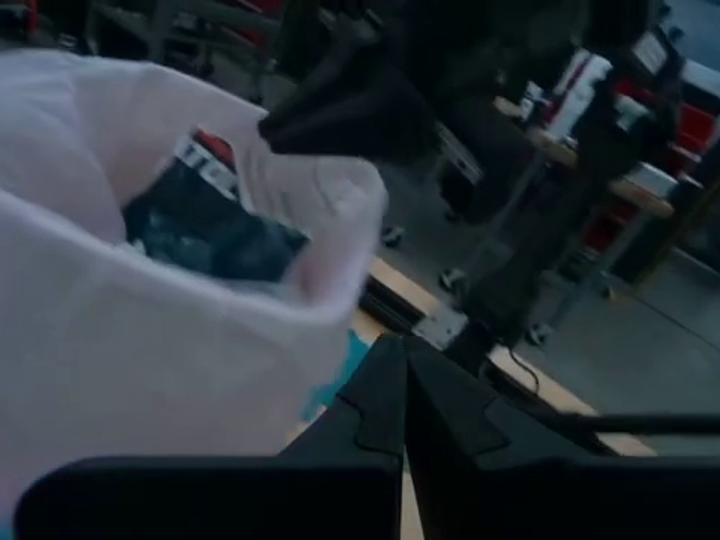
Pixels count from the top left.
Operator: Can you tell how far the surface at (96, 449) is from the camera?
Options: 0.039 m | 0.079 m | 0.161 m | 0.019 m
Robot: 0.161 m
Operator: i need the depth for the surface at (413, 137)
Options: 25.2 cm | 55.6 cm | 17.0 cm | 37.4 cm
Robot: 25.2 cm
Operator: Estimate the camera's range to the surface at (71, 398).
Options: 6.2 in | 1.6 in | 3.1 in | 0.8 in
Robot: 6.2 in
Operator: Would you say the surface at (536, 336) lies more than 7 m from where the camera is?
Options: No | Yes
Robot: No
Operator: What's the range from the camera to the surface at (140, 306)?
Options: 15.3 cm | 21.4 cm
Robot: 15.3 cm
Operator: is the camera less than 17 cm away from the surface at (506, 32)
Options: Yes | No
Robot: No
